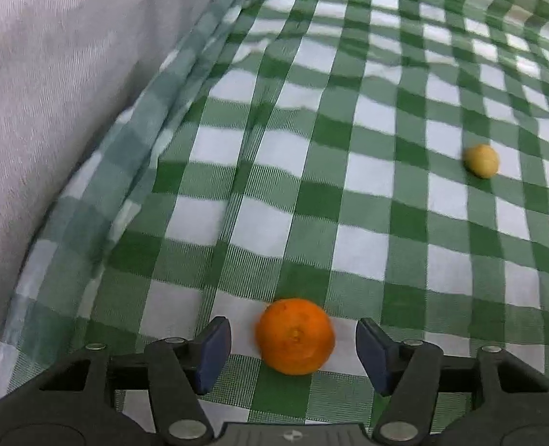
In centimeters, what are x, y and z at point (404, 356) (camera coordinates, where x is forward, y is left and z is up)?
(9.5, -3.8, -3.9)

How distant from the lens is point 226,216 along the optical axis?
0.687 ft

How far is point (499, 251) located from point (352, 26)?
267 mm

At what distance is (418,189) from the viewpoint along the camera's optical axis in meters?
0.24

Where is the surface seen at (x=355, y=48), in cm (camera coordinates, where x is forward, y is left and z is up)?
(30.4, -7.4, 16.5)

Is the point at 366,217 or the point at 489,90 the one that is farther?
the point at 489,90

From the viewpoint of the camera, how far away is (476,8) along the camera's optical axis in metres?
0.36

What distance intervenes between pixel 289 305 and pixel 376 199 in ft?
0.34

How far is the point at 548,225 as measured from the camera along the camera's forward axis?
23.3 cm

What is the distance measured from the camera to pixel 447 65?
1.008 feet

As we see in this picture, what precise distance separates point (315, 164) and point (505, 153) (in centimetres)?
17.5

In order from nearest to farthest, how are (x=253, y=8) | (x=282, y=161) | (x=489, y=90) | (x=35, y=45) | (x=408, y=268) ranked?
(x=35, y=45) < (x=408, y=268) < (x=282, y=161) < (x=489, y=90) < (x=253, y=8)

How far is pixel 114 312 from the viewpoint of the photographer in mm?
178

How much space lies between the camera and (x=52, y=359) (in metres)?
0.15

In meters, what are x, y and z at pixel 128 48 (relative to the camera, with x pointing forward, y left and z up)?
(0.203, 0.097, 0.114)

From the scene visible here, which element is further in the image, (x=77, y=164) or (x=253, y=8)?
(x=253, y=8)

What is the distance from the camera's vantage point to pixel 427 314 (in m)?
0.19

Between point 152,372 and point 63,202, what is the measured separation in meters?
0.14

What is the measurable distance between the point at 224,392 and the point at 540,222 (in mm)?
266

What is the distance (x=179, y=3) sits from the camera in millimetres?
252

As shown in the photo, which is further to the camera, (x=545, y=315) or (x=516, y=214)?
(x=516, y=214)

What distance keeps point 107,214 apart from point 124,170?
0.03m

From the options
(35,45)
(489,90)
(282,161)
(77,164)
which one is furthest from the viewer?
(489,90)
